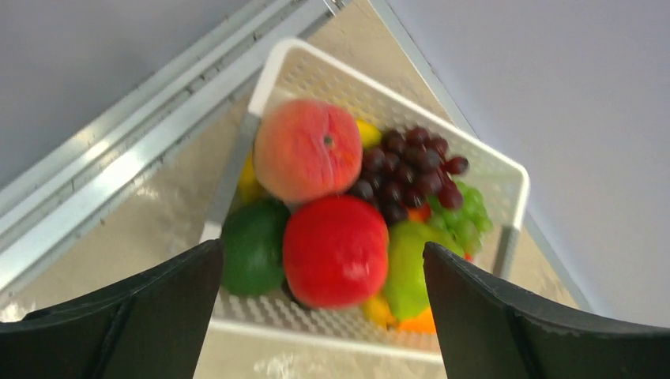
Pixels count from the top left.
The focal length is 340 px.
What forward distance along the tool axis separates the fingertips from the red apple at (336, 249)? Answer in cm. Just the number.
3.4

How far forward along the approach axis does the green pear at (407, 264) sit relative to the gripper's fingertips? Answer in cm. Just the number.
4.8

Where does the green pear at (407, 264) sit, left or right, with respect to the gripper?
right

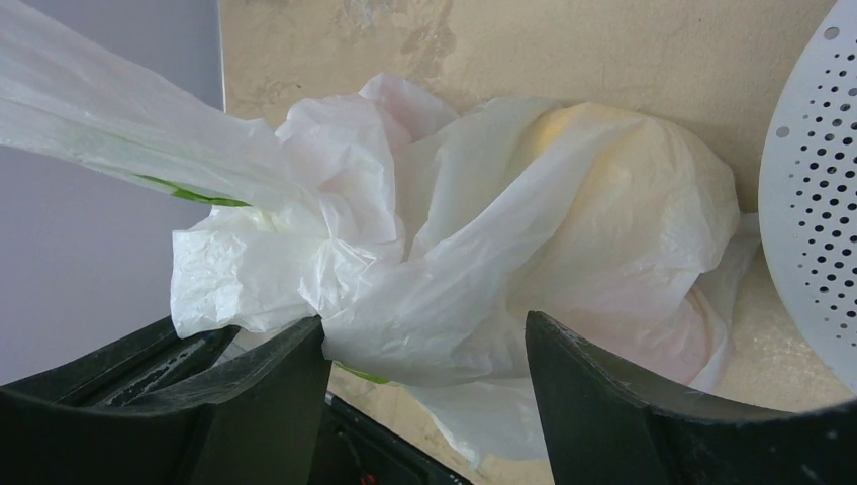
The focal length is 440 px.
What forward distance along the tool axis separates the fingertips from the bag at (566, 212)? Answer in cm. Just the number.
3.5

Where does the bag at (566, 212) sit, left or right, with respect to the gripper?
right

